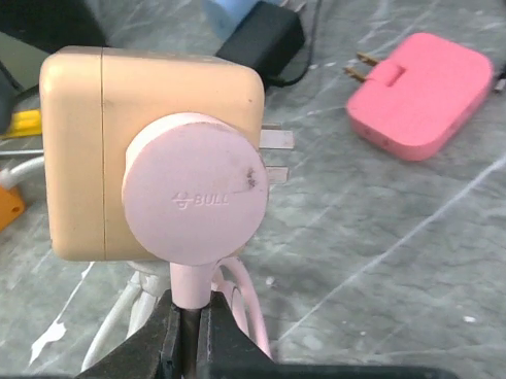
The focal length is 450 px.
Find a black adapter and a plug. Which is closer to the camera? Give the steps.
Black adapter: pixel (264, 43), depth ≈ 27.6 cm
Plug: pixel (418, 97), depth ≈ 23.6 cm
Comparison: 23.6 < 27.6
Closer: plug
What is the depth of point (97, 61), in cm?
9.8
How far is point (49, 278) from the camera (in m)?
0.309
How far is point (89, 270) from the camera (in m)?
0.298
